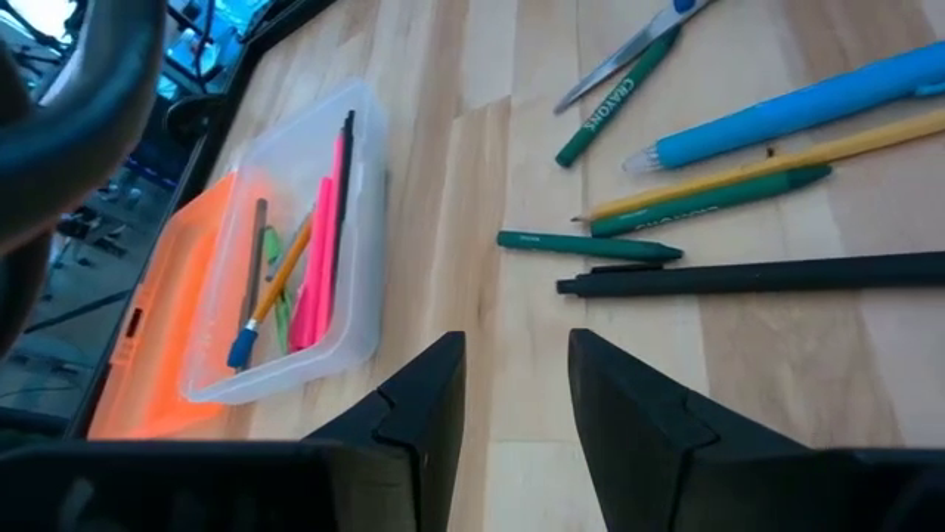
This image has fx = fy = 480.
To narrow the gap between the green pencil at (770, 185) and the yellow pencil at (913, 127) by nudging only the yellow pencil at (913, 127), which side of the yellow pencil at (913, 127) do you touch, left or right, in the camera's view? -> right
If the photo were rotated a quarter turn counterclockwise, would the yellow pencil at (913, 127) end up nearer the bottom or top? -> top
